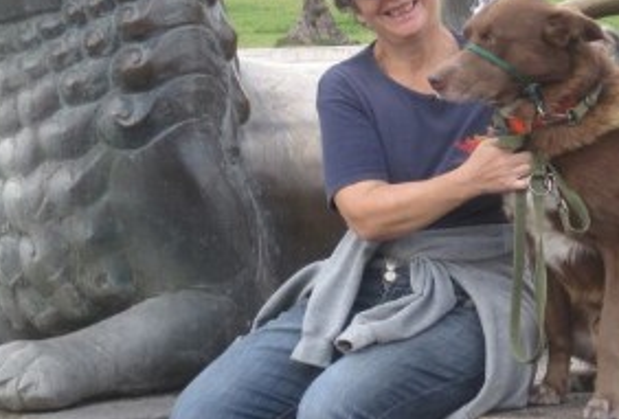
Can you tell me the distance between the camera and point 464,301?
450 centimetres

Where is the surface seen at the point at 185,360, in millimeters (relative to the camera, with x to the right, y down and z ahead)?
(-290, 356, 4915)

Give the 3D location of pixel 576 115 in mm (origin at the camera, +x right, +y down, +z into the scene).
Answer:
(538, -191, 4160)

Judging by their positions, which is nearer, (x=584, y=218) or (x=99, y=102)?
(x=584, y=218)

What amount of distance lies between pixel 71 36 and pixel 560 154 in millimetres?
1379

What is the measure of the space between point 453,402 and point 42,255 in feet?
3.88

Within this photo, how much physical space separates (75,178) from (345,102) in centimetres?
75

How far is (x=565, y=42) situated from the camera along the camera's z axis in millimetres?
4090

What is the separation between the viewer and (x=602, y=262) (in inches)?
168

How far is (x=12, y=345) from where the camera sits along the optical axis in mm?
4888

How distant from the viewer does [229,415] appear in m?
4.46

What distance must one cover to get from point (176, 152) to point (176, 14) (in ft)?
1.08

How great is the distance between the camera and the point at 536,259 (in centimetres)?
430

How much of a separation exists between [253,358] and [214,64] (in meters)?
0.86

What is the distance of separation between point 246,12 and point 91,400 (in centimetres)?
2800

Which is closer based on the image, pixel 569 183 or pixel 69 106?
pixel 569 183

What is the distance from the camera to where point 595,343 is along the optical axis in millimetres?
4336

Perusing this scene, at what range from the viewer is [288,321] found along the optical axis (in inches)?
182

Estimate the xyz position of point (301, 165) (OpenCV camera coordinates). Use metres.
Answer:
(-0.02, -0.11, 5.31)

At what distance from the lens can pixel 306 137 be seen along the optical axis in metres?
5.34
